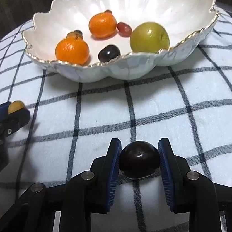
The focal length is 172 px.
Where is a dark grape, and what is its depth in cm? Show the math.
Position in the image: (108, 53)
Opposite edges: (98, 58), (118, 48)
Size in pixels = √((118 - 98)² + (58 - 48)²) = 22 px
Physical size ≈ 2.8 cm
Distance from the camera = focal length × physical size / size in pixels = 172 × 2.8 / 22 = 21.9 cm
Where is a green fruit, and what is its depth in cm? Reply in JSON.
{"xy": [149, 40], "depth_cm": 18.5}
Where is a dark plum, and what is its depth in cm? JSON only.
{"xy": [139, 163], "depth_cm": 10.4}
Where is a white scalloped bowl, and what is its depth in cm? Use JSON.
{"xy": [173, 60], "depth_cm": 17.5}
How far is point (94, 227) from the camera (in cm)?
10.8
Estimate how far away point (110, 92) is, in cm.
20.1
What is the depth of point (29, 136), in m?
0.168
